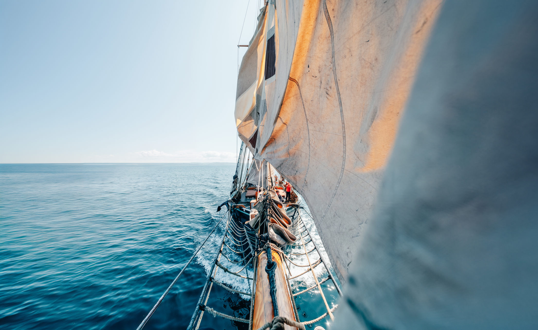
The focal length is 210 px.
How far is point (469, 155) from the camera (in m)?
0.59
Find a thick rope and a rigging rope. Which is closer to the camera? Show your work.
Thick rope: pixel (271, 279), depth ≈ 172.1 cm
Rigging rope: pixel (220, 314), depth ≈ 194.7 cm
Compare the depths: 172.1 < 194.7
Answer: thick rope
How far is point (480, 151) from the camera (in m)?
0.58
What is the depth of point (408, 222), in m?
0.65
